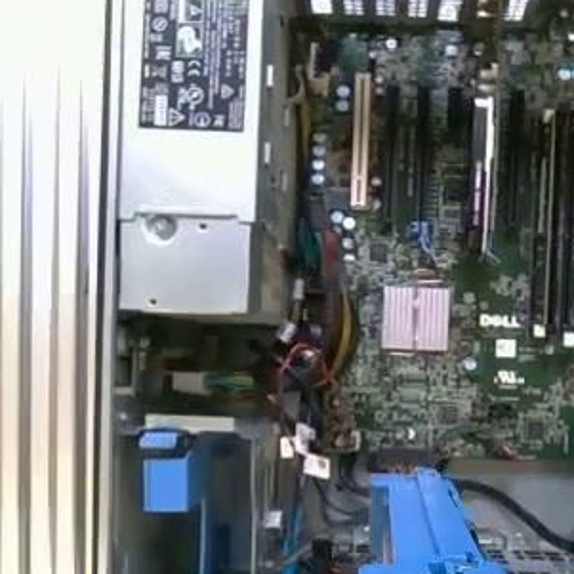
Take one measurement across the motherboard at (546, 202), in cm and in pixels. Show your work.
Physical size ~ 29.5 cm
Opposite edges: (536, 458), (554, 16)
Apparent size = sqrt((554 - 536)**2 + (458 - 16)**2) = 442 px
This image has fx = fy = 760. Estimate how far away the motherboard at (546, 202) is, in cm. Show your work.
Depth = focal length * physical size / apparent size = 760 * 29.5 / 442 = 50.7 cm
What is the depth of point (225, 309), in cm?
36.3
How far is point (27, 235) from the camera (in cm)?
53.6
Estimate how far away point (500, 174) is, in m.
0.500
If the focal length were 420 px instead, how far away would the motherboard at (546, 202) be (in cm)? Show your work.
Depth = focal length * physical size / apparent size = 420 * 29.5 / 442 = 28.0 cm
